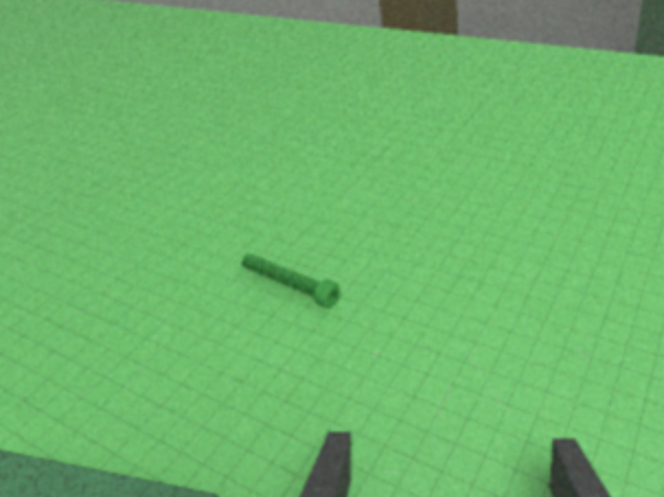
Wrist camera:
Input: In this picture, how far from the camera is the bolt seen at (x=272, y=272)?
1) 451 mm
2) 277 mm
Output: 2
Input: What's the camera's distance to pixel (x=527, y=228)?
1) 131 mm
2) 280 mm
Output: 2
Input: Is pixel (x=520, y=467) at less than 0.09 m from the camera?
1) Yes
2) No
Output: 2
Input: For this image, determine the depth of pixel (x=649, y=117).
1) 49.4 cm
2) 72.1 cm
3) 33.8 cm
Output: 3
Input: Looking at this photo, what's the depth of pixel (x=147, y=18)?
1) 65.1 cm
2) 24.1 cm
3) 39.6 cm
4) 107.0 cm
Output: 1
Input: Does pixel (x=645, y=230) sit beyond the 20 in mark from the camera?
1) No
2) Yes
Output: 1
